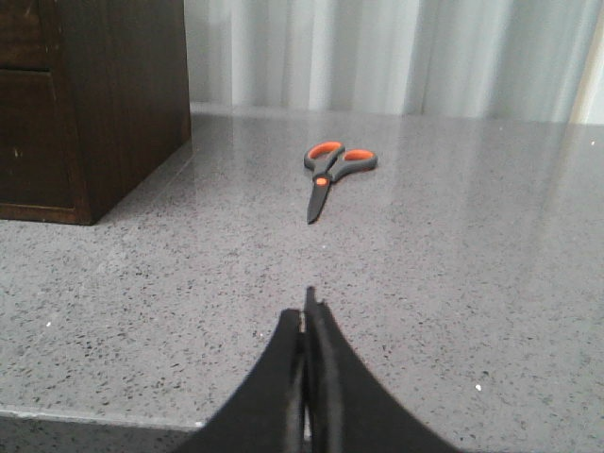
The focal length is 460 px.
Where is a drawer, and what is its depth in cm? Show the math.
Pixel: (34, 178)
Opposite edges: (36, 73), (36, 205)
Apparent size = 205 - 73 = 132 px
Physical size ≈ 9.8 cm
Depth = focal length · physical size / apparent size = 460 · 9.8 / 132 = 34.2 cm
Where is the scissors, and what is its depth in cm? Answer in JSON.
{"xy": [330, 162], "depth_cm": 49.4}
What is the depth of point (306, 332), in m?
0.098
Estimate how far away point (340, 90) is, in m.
0.748
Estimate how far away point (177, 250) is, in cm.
32.9
